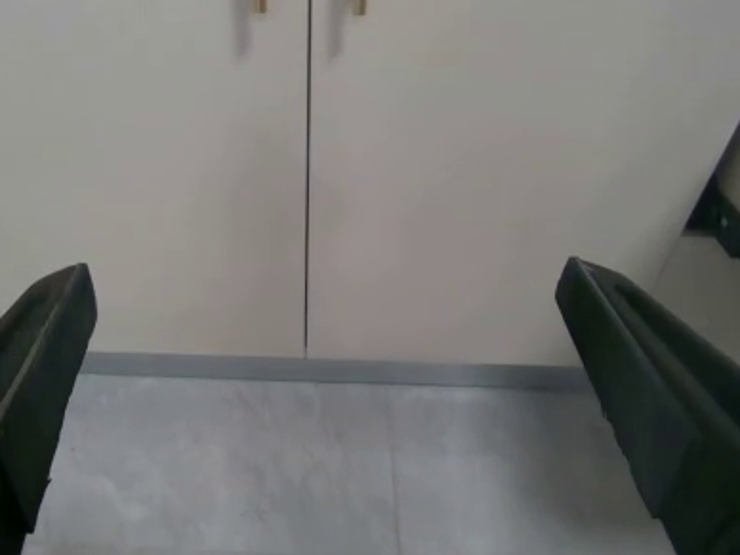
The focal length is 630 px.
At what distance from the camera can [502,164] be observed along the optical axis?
666 mm

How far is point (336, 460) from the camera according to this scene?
0.83m

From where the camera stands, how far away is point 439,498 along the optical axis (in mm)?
808

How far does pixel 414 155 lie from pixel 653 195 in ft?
0.86

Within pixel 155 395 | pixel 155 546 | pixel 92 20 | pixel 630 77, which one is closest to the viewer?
pixel 92 20

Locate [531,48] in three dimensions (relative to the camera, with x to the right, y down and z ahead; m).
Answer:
(0.142, -0.204, 0.590)

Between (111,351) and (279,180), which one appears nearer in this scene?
(279,180)

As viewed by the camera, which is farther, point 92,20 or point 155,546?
point 155,546

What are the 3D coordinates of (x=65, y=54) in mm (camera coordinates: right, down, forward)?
(-282, -207, 548)

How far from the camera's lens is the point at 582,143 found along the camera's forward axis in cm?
65.9

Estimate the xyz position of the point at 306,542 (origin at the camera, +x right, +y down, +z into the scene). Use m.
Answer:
(-0.080, 0.331, 0.744)

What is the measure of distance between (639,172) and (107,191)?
562 millimetres

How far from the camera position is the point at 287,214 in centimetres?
68.3

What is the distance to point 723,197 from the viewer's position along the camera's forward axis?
0.68m

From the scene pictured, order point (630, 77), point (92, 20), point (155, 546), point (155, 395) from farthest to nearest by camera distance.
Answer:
point (155, 395), point (155, 546), point (630, 77), point (92, 20)

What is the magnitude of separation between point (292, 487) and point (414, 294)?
0.30 m

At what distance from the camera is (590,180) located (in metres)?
0.69

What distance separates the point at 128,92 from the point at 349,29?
217 mm

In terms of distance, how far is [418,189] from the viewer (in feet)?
2.22

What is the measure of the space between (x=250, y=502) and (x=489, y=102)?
55.4cm

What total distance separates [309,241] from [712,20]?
42.6 centimetres

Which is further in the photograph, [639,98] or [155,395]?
[155,395]

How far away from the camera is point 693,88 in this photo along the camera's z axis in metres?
0.63
